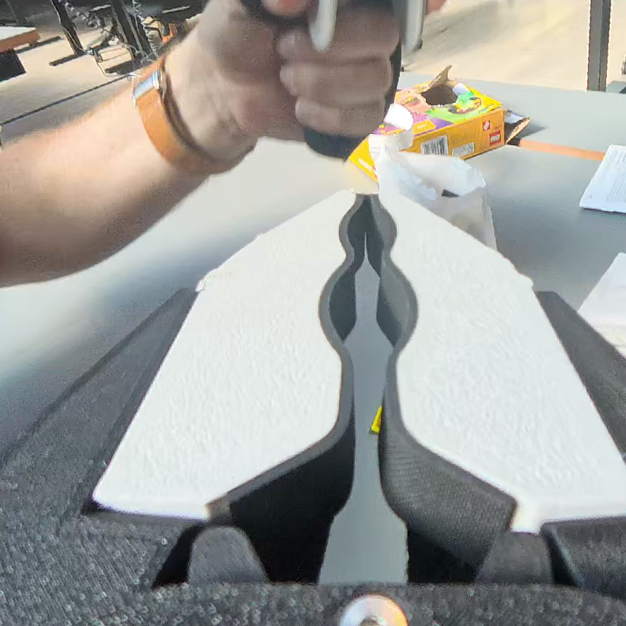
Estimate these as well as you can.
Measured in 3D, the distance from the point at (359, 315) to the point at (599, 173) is 28.7 cm.
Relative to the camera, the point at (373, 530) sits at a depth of 31.7 cm.
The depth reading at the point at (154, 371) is 8.3 cm.
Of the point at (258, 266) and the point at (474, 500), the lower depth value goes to the point at (474, 500).
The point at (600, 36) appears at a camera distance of 190.5 cm.
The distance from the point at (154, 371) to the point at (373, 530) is 26.2 cm.
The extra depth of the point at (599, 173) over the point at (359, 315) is 6.8 cm.
